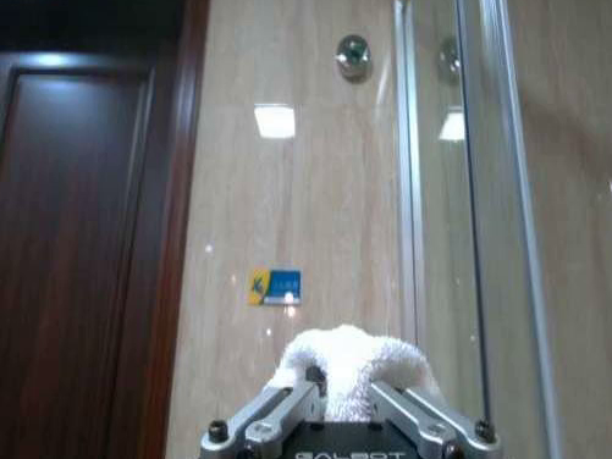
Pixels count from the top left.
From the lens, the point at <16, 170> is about 1.160 m away.
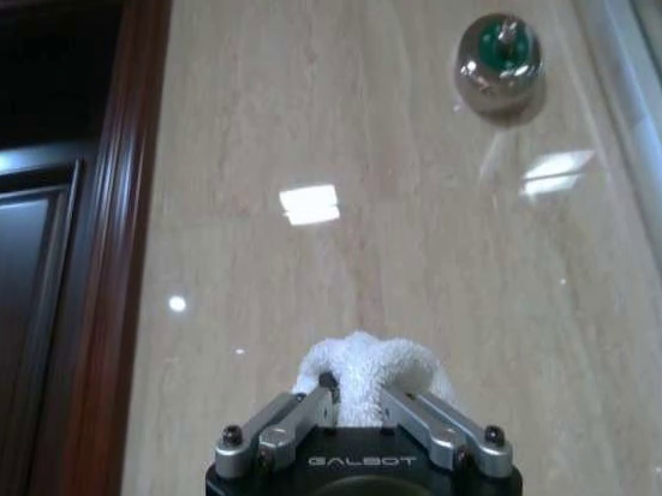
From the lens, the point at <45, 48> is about 0.574 m away.
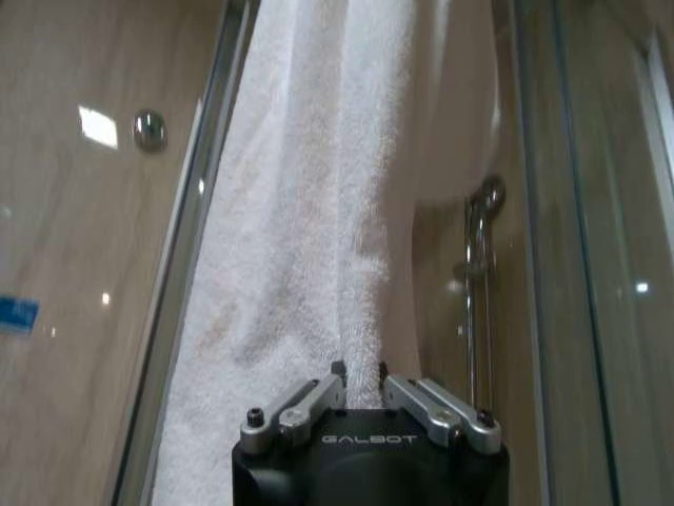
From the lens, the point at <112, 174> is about 0.979 m away.
